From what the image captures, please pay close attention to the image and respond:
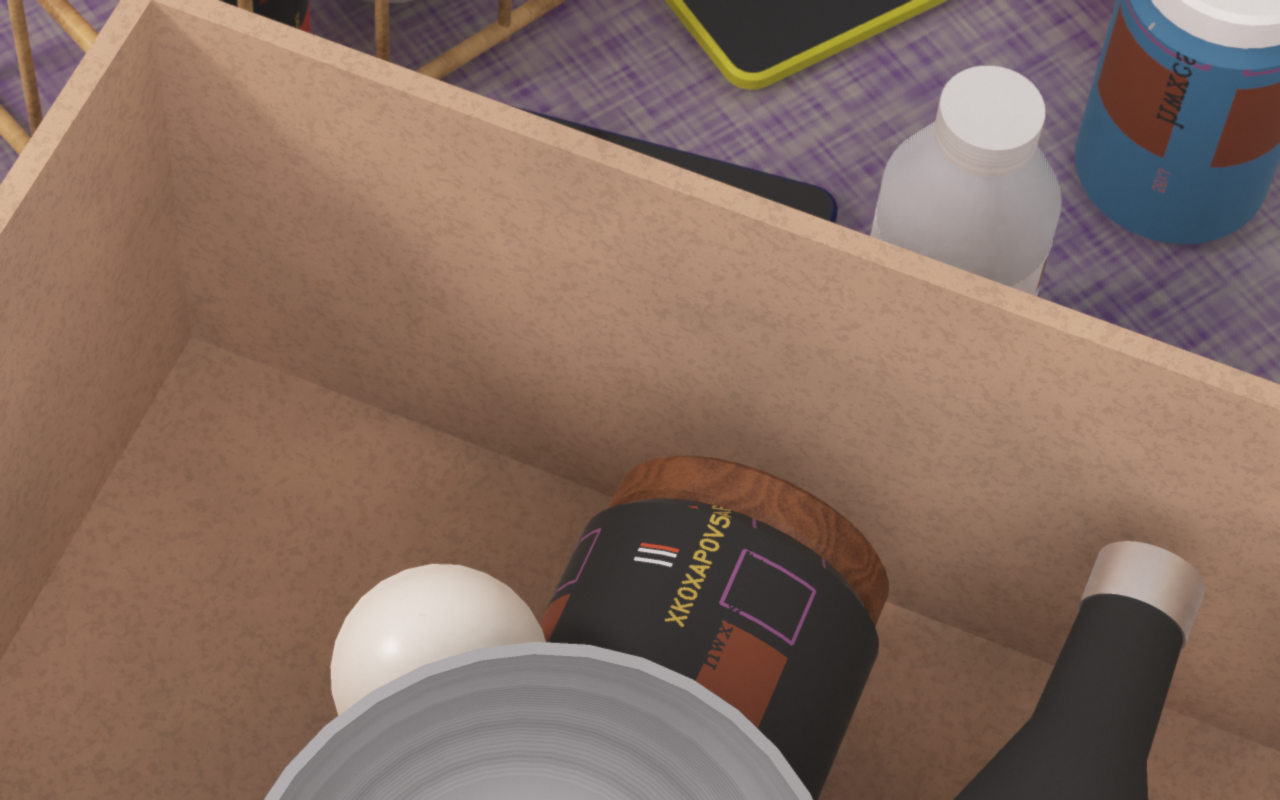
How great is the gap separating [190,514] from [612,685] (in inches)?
8.91

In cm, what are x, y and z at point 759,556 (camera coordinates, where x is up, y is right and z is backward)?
(-4.2, 3.2, -84.6)

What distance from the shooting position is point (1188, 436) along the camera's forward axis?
2.742 ft

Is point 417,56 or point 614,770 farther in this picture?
point 417,56

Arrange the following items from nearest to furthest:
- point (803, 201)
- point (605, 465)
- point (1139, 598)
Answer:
point (1139, 598), point (605, 465), point (803, 201)

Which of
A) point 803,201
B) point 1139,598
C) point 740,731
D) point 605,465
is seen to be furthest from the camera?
point 803,201

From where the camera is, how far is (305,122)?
88.0 centimetres

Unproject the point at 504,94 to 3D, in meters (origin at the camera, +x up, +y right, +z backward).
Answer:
(0.103, -0.045, -1.065)

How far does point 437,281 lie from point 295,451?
9.4 cm

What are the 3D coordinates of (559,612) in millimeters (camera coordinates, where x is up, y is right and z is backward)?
(-57, -22, -857)

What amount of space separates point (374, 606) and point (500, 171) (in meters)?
0.131

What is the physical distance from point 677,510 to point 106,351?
0.617 ft

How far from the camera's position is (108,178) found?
2.887 feet

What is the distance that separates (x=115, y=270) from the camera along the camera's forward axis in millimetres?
913

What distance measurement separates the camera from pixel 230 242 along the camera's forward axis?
3.109 ft

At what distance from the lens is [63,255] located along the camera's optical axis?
0.868 m

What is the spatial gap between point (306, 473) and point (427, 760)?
0.203 meters

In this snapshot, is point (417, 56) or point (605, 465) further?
point (417, 56)

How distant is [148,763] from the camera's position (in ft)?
3.031

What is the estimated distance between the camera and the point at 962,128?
0.896m

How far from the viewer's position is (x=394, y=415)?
3.253 feet

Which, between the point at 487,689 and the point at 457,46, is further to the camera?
the point at 457,46

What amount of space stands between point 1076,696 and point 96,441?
31.2 cm
